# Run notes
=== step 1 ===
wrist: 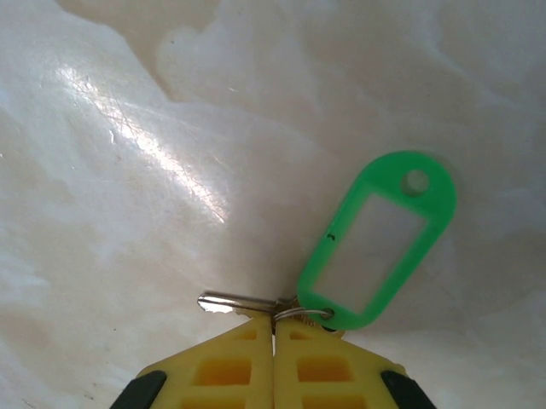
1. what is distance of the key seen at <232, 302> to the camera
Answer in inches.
About 3.7 inches
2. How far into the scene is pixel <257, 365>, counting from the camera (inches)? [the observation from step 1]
About 2.6 inches
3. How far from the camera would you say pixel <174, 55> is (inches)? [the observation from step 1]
About 2.7 inches
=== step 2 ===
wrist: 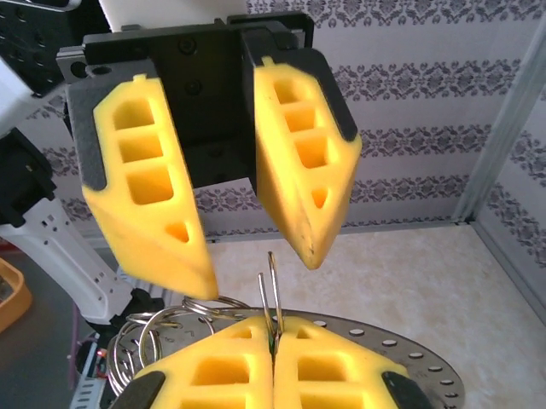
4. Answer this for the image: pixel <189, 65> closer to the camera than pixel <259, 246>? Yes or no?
Yes
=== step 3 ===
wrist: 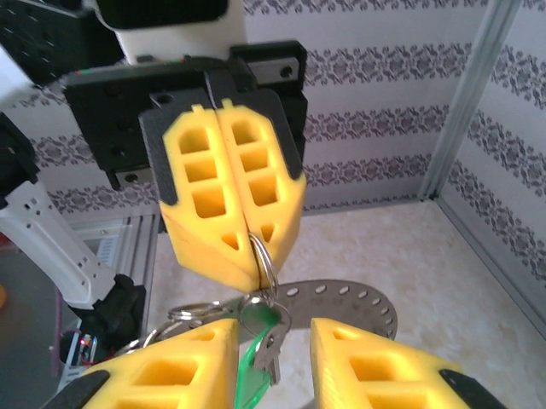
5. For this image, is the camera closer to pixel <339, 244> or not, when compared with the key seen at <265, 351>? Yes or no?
No
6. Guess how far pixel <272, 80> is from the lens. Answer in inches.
About 6.2 inches
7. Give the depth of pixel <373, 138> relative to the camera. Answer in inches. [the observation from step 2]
About 28.3 inches
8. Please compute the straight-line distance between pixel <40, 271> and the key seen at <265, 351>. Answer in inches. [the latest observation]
About 30.6 inches
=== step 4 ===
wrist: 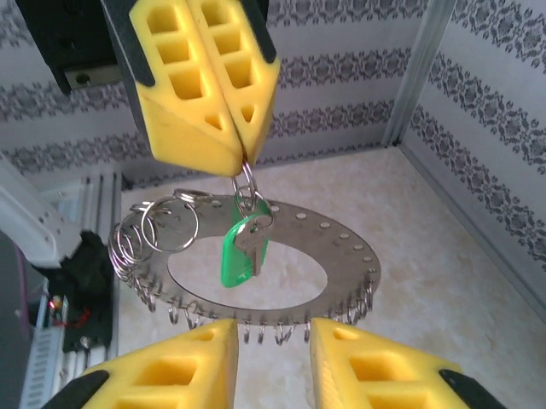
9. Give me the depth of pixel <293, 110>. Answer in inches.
About 31.8 inches
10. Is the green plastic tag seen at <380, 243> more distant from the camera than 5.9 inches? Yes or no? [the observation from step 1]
No
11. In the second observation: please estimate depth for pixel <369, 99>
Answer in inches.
About 25.9 inches
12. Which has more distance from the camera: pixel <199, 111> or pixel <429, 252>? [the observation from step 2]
Pixel <429, 252>
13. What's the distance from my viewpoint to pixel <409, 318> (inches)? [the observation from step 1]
About 3.6 inches
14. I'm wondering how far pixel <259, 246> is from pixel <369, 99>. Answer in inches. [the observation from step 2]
About 15.6 inches
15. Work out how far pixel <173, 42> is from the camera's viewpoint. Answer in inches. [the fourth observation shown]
About 4.3 inches
